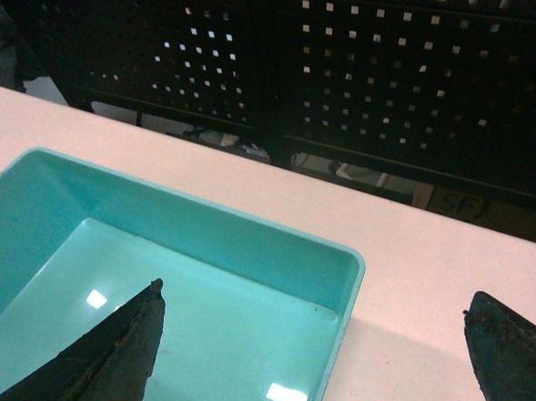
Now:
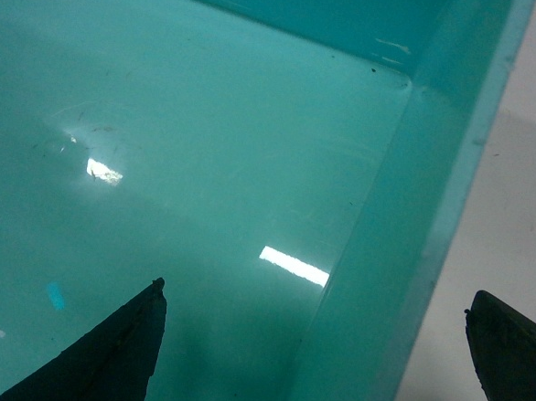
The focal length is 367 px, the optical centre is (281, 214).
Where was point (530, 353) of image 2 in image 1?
on the gripper
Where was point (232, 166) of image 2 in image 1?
[236, 372]
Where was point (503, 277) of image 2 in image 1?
out of view
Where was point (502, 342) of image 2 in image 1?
on the gripper
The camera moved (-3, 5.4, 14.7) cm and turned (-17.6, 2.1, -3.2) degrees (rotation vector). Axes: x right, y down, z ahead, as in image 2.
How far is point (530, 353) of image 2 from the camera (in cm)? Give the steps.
Match in image 1: it moves with the camera, so can't triangulate
Depth ≈ 7.6 cm
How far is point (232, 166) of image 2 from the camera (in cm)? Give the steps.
Match in image 1: (236, 372)
Lens distortion: small
With the camera's turn undone = (236, 372) rotated by (17.6, -2.1, 3.2) degrees = (221, 248)
Shift in y = 248 - 166 = 82 px
Pixels from centre = 248 - 214 = 34 px
Depth = (focal length × move down - pixels from centre × move ahead) / shift = (367 × 5.4 - 34 × 14.7) / 82 = (1981.8 - 499.8) / 82 = 1482 / 82 = 18.1 cm
